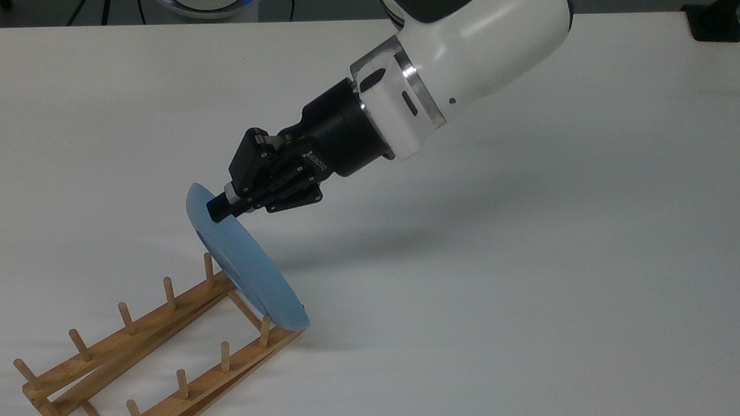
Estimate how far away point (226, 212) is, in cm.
69.5
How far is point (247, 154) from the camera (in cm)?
64.8
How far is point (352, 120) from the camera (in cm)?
62.5
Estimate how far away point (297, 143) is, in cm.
64.1
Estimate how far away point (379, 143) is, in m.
0.642
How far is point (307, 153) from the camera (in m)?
0.658
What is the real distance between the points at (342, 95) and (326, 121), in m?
0.026
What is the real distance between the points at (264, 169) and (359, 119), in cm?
10.5
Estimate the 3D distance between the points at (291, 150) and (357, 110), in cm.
6.6
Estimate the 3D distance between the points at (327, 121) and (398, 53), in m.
0.079
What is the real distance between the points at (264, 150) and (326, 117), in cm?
6.0
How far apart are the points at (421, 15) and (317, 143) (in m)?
0.131
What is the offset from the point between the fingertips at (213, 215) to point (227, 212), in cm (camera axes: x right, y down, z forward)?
1.4, -0.1, -1.5
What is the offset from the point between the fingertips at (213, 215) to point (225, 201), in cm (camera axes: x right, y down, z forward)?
1.2, -1.1, -2.2
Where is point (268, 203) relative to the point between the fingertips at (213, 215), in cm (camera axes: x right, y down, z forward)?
5.3, -1.2, 0.0
